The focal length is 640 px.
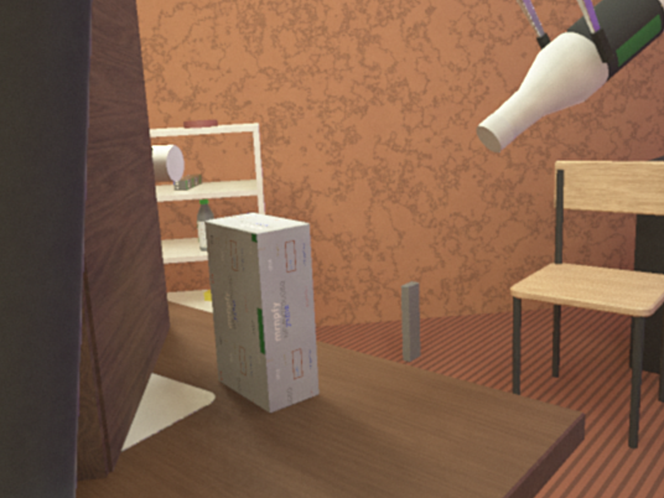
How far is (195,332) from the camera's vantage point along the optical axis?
830 mm

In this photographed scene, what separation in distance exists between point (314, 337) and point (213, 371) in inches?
5.89

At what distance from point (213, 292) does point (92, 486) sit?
22.0 centimetres

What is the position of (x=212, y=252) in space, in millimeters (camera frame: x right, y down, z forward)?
(-121, 3, 637)

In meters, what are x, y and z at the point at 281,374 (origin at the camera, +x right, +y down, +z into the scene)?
(-0.048, 0.119, 0.602)

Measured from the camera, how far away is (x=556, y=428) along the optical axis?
55.4cm

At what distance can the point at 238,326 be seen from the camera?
620 millimetres

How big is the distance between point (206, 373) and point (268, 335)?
150mm

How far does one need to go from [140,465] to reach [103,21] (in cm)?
39.9

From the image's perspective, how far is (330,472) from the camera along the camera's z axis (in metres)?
0.501

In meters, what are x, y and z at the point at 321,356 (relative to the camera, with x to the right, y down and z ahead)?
(-0.013, 0.123, 0.733)

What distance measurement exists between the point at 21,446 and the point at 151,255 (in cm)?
53.4

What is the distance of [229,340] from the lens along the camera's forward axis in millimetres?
640

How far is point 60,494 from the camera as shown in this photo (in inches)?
9.63

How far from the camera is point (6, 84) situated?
0.706 feet

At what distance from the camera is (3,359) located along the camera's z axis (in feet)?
0.737

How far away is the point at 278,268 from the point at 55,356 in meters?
0.352

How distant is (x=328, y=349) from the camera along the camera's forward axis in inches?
29.54
